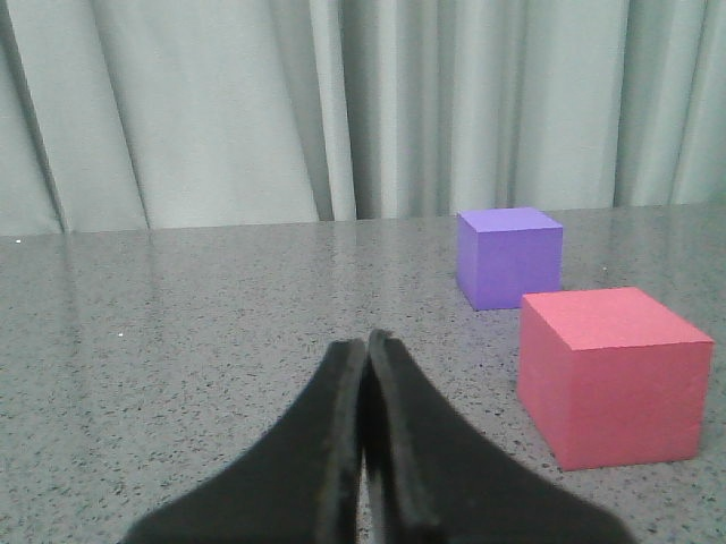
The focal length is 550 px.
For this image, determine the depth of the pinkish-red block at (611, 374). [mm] 230 mm
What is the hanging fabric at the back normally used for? It is normally used to block light or give privacy.
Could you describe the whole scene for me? A pinkish-red block and a purple block sit on the right side of a speckled grey surface, with the purple one farther back. Pale curtains hang behind them, and a dark, blurry pointed shape pokes up from the bottom of the view. The left side of the surface is empty.
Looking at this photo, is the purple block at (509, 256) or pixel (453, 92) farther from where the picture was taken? pixel (453, 92)
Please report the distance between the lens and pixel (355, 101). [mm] 642 mm
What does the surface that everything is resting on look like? It is a flat grey surface with a fine speckled pattern, like a stone countertop.
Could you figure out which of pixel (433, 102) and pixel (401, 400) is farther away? pixel (433, 102)
